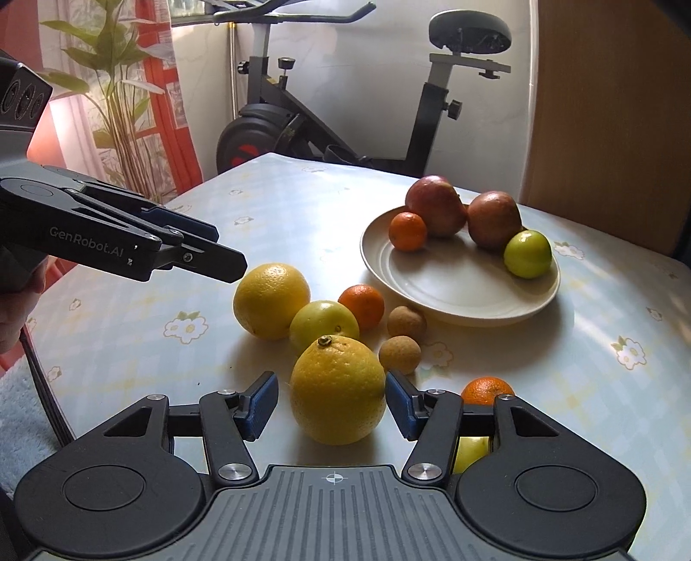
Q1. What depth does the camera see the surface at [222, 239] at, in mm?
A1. About 379 mm

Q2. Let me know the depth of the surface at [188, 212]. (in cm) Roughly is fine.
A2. About 46 cm

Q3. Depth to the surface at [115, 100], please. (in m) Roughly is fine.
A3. About 0.55 m

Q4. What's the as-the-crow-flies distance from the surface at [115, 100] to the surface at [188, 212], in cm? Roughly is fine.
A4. About 49 cm

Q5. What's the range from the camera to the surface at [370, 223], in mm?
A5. About 320 mm

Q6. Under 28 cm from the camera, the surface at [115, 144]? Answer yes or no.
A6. No

